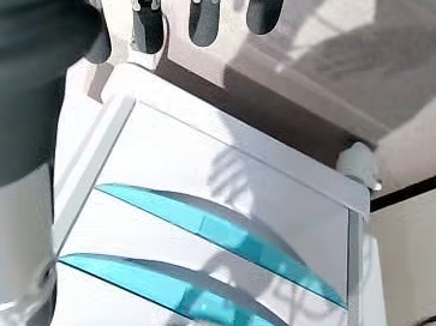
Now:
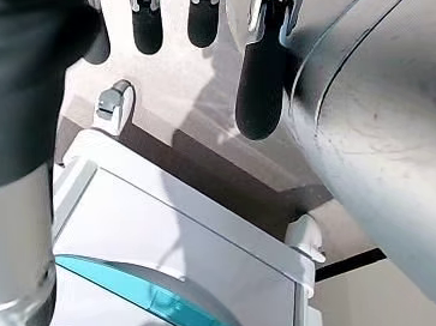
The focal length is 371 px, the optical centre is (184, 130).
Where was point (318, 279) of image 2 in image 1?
[374, 209]
